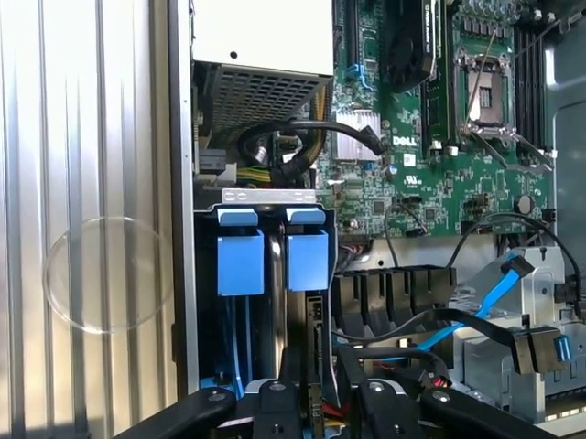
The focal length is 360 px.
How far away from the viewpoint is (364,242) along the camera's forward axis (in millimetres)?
327

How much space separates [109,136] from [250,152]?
11.5 cm

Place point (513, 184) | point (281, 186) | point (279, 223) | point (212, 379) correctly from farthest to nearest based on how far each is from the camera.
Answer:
point (513, 184), point (281, 186), point (212, 379), point (279, 223)

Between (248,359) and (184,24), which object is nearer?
(184,24)

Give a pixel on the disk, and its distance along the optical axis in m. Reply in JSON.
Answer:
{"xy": [318, 339], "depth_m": 0.175}

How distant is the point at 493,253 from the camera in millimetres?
404

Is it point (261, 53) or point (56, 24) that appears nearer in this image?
point (261, 53)

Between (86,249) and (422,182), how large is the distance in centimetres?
30.6

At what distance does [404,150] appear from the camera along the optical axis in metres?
0.347

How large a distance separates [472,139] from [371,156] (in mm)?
126

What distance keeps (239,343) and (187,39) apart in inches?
5.55

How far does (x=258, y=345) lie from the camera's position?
18.1 cm

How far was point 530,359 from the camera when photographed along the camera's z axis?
126 mm

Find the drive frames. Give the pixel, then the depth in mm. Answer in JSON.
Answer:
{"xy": [307, 261], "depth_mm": 169}

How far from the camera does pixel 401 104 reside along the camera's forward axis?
0.347 metres

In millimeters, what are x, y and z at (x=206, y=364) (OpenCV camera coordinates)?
(-48, 79, 201)

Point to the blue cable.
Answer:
[496, 292]

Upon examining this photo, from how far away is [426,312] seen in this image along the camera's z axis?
217mm

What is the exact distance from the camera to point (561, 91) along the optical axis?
0.393 meters

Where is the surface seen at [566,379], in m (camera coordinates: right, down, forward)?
(0.230, 0.131, 0.299)
